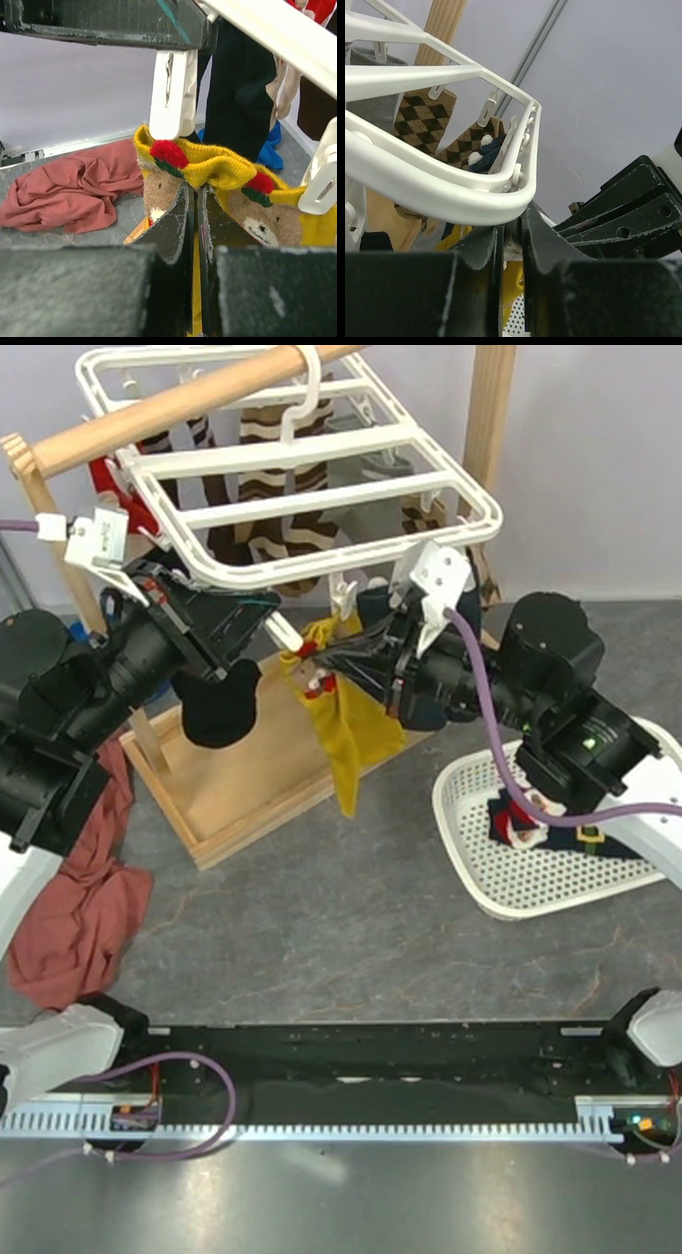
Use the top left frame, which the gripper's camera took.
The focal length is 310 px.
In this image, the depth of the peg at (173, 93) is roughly 13.6 cm.
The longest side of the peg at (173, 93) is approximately 3.9 cm.
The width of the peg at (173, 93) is 2.0 cm.
